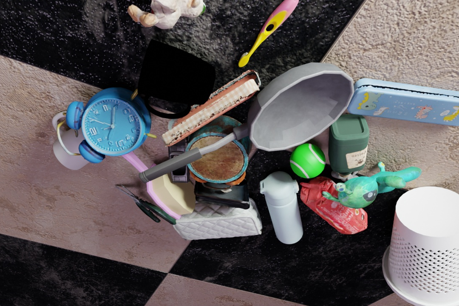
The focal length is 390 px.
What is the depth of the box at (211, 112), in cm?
63.4
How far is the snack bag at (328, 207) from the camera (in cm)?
82.3
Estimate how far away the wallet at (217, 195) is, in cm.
79.8
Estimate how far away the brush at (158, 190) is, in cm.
78.1
